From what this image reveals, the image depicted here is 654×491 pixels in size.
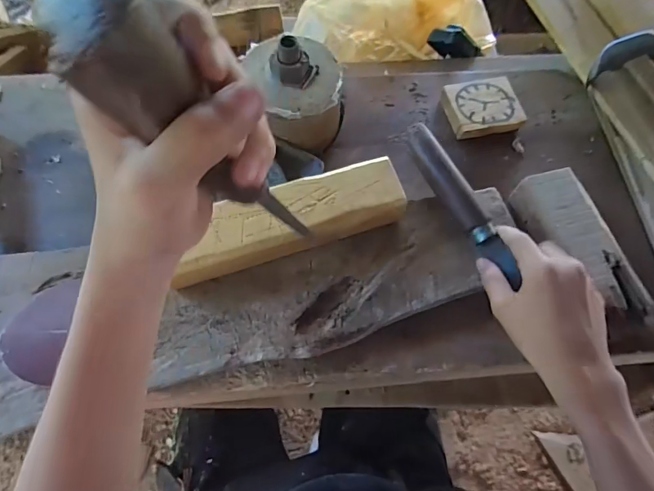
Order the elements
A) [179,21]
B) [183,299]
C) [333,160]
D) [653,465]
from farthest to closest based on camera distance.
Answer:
1. [333,160]
2. [183,299]
3. [653,465]
4. [179,21]

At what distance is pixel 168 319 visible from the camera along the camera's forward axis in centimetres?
35.0

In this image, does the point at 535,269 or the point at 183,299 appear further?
the point at 183,299

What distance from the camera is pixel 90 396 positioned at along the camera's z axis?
20.5cm

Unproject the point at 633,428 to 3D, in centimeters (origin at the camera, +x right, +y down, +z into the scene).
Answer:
(19.7, 11.8, 28.1)

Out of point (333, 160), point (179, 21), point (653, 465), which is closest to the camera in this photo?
point (179, 21)

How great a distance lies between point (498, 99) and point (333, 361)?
335 mm

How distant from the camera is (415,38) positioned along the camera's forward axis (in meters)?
0.616

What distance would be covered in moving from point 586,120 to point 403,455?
42.6cm

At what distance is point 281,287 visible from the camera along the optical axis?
365 mm

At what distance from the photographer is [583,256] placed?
0.371 metres

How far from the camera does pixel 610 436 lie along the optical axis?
277mm

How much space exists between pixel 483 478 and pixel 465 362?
81.5 cm

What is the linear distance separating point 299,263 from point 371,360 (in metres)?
0.106

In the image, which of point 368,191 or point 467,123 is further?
point 467,123

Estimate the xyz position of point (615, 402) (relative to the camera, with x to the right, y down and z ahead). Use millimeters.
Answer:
(189, 103, 285)

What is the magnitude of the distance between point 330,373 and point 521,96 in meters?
0.387

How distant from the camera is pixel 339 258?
14.92 inches

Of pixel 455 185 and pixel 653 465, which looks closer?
pixel 653 465

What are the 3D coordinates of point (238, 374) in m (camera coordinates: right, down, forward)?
(-0.077, 0.112, 0.363)

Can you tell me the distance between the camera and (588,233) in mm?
379

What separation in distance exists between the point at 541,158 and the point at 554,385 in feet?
0.862

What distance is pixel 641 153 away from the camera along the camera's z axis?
44.3 centimetres
